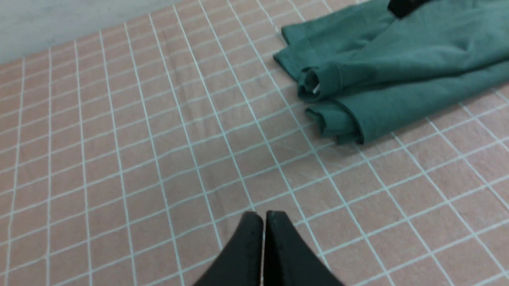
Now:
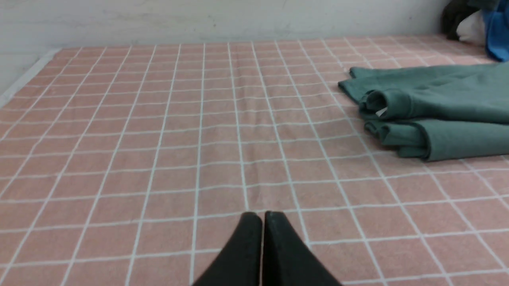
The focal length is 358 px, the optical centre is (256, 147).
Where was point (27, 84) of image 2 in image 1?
out of view
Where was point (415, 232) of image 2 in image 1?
[360, 234]
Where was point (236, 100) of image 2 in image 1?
[180, 107]
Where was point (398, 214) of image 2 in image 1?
[345, 217]
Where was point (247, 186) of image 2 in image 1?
[216, 222]
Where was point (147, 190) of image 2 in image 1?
[130, 252]
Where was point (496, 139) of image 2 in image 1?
[422, 110]
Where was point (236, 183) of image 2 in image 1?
[206, 220]
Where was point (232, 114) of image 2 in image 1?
[181, 129]
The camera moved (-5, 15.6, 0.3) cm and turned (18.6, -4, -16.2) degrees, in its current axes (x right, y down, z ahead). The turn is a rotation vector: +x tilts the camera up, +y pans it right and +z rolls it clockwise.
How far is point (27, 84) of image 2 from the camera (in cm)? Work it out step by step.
In image 1: out of view, so can't triangulate
Depth ≈ 57.2 cm
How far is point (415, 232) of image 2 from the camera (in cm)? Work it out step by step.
In image 1: (360, 234)
Lens distortion: small
Corrected for the turn = (360, 234) rotated by (-18.6, 4, 16.2) degrees = (355, 412)
Parallax in y = 412 - 232 = 180 px
Pixels from centre = 412 - 147 = 265 px
Depth = (focal length × move down - pixels from centre × move ahead) / parallax = (358 × 15.6 - 265 × 0.3) / 180 = (5584.8 - 79.5) / 180 = 5505.3 / 180 = 30.6 cm
